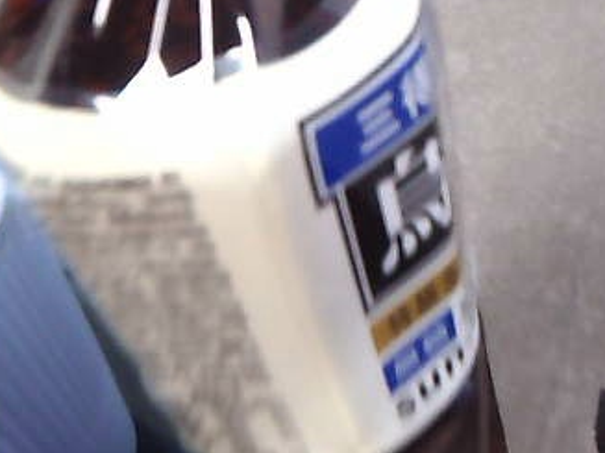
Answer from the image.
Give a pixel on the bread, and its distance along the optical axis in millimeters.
Can't see any bread
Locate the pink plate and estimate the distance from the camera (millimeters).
Not in view
